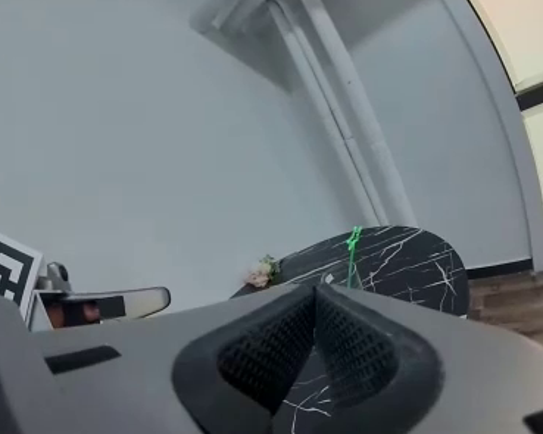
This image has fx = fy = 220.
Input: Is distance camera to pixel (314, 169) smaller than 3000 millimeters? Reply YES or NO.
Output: YES
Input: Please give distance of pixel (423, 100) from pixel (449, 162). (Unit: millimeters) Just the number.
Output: 359
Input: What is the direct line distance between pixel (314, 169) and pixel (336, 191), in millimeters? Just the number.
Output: 220
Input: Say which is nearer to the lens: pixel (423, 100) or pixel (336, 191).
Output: pixel (423, 100)
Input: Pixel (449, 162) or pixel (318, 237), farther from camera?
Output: pixel (318, 237)
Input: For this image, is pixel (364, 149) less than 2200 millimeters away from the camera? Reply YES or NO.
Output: YES
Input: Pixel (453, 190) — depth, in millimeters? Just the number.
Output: 946
